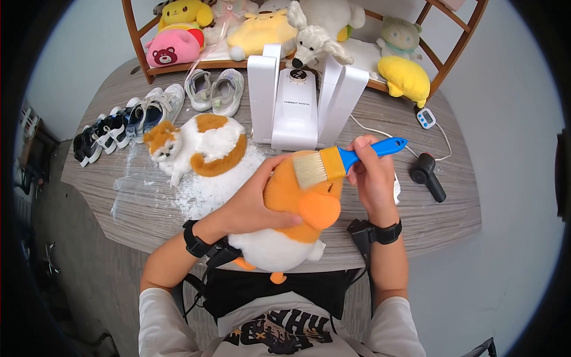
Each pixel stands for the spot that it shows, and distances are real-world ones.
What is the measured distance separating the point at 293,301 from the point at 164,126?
17.31 inches

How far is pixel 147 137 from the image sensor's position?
0.252 m

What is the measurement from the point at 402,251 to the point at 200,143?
1.487 ft

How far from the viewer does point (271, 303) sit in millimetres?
322

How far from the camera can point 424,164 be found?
38.4 centimetres

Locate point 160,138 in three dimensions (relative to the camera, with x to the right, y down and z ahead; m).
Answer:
(-0.239, -0.067, 0.264)

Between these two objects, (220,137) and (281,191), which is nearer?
(281,191)

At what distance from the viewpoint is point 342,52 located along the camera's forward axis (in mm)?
240

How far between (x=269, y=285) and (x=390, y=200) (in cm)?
31.6

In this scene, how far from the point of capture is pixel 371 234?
0.280 m

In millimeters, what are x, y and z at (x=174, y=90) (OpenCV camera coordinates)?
(-318, -228, 379)

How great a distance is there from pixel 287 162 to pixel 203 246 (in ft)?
0.592

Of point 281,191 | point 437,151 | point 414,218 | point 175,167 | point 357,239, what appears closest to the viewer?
point 281,191

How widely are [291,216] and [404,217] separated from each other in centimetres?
31.8

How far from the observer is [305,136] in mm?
353

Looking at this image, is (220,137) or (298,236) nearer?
(298,236)

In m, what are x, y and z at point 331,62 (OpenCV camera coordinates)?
(0.076, -0.218, 0.298)

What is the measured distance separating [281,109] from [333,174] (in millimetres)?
192

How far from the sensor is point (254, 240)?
0.795 feet

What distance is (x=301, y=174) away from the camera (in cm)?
23.7

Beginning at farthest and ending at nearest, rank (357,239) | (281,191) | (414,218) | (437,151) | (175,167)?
1. (437,151)
2. (414,218)
3. (175,167)
4. (357,239)
5. (281,191)

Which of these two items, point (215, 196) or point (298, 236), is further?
point (215, 196)

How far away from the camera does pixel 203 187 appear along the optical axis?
34.7cm
